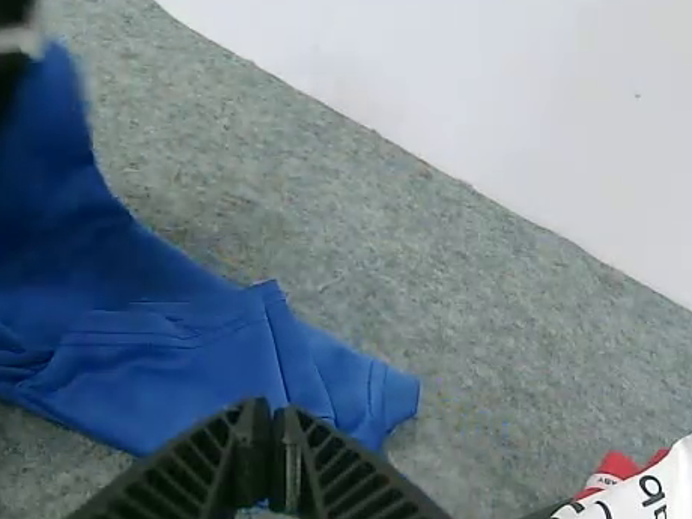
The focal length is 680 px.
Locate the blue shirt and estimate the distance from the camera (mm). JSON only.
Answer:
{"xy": [54, 279], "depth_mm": 347}

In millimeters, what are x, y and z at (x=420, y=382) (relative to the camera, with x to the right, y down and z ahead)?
(45, 74, 406)

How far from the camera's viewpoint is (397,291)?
0.457 m

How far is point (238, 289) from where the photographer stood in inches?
15.27

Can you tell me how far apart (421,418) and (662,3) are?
328 mm

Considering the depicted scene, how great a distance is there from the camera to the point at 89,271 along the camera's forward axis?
0.357m

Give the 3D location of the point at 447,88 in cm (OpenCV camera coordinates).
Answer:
(8.2, -13.9, 56.1)

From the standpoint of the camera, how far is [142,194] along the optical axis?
42.0 centimetres

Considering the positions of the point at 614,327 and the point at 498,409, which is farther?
the point at 614,327

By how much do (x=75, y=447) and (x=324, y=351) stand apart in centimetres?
14.1

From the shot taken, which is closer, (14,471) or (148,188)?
(14,471)

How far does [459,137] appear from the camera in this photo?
582 mm

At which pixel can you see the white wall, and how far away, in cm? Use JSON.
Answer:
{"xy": [506, 69], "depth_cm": 53.6}

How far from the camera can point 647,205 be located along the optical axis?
56.0cm

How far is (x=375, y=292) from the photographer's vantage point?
0.446 metres

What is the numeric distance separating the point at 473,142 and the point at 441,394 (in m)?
0.256

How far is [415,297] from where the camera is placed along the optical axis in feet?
1.513

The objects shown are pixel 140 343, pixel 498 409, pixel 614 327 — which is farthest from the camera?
pixel 614 327

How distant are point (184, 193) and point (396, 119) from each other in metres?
0.231
